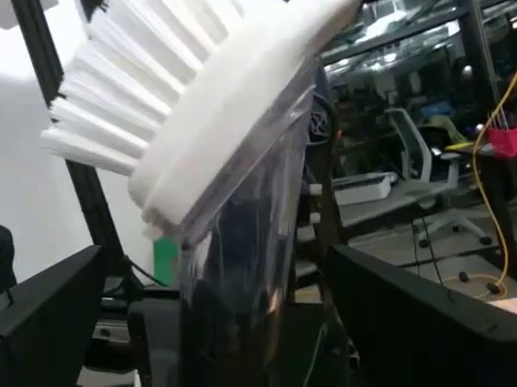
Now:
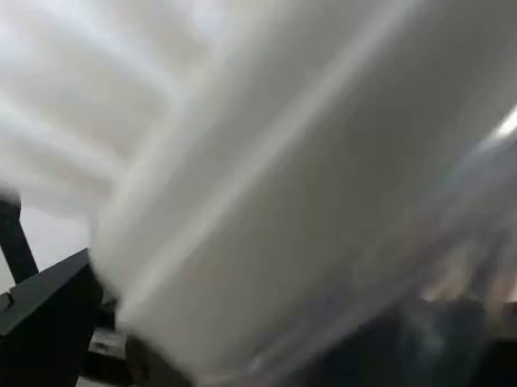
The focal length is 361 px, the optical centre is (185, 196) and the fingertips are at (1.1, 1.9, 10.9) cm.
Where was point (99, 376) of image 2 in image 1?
[101, 366]
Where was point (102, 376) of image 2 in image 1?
[104, 366]
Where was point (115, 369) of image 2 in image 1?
[118, 359]
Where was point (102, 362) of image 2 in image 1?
[104, 350]
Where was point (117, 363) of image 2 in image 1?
[119, 351]
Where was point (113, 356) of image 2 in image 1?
[115, 342]
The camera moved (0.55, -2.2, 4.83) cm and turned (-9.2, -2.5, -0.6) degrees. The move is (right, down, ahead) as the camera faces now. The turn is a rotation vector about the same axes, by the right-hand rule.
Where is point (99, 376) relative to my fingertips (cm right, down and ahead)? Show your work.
In image 1: (101, 366)
Lens distortion: small
Without the rotation = (101, 366) rotated by (9.2, 2.5, 0.6) degrees = (120, 298)
Shift in y = 298 - 376 = -78 px
Pixels from centre = 298 - 196 = 102 px
Depth = (focal length * move down - pixels from centre * move ahead) / shift = (361 * (-2.2) - 102 * 4.83) / (-78) = (-794.2 - 492.66) / (-78) = -1286.86 / (-78) = 16.5 cm
Right of the camera = (x - centre x) * depth / focal length = (99 - 185) * 16.5 / 361 = -3.9 cm
Down from the camera = (y - centre y) * depth / focal length = (376 - 196) * 16.5 / 361 = 8.2 cm
From the fingertips = (right, down, depth) - fingertips = (-3.9, 8.2, 16.5) - (1.1, 1.9, 10.9) = (-5.0, 6.3, 5.6) cm
Between the fingers? no
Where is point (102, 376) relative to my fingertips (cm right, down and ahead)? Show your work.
In image 1: (104, 366)
Lens distortion: small
Without the rotation = (104, 366) rotated by (9.2, 2.5, 0.6) degrees = (123, 298)
Shift in y = 298 - 376 = -78 px
Pixels from centre = 298 - 196 = 102 px
Depth = (focal length * move down - pixels from centre * move ahead) / shift = (361 * (-2.2) - 102 * 4.83) / (-78) = (-794.2 - 492.66) / (-78) = -1286.86 / (-78) = 16.5 cm
Right of the camera = (x - centre x) * depth / focal length = (102 - 185) * 16.5 / 361 = -3.8 cm
Down from the camera = (y - centre y) * depth / focal length = (376 - 196) * 16.5 / 361 = 8.2 cm
From the fingertips = (right, down, depth) - fingertips = (-3.8, 8.2, 16.5) - (1.1, 1.9, 10.9) = (-4.9, 6.3, 5.6) cm
Between the fingers? no
